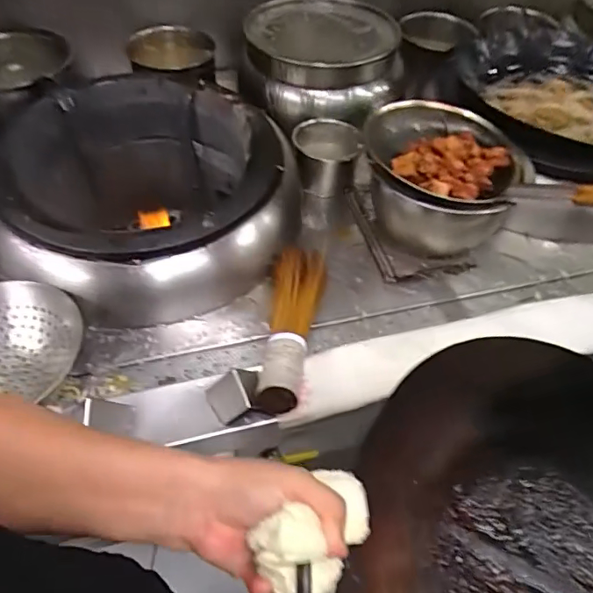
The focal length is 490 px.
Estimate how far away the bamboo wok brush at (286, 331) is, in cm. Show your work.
Edge pixels: (303, 248), (278, 415)
Real size across the view: about 24.1 cm
Size in pixels = sqrt((303 - 278)^2 + (415 - 248)^2) = 169 px
Depth = focal length * real size / size in pixels = 490 * 24.1 / 169 = 69.9 cm
